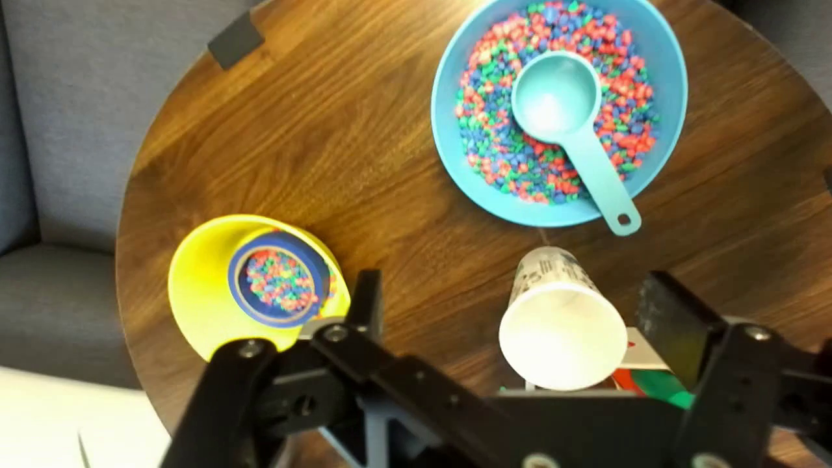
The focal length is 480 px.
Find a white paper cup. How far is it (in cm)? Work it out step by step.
Location: (561, 325)
Endpoints: (508, 362), (598, 291)
Size in pixels = sqrt((598 - 508)^2 + (362 - 291)^2) = 115 px
True size ≈ 8.4 cm
Distance from the camera = focal length * true size / size in pixels = 480 * 8.4 / 115 = 35.1 cm
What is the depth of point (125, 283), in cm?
52.6
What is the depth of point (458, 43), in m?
0.341
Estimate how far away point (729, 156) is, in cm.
39.1
